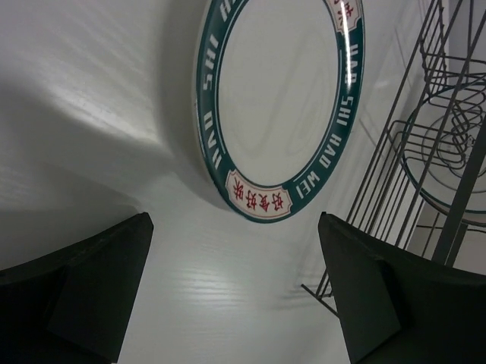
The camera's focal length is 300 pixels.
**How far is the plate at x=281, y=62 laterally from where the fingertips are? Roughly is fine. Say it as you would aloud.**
right thirty millimetres

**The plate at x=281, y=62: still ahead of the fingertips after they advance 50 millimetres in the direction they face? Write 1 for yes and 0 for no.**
1

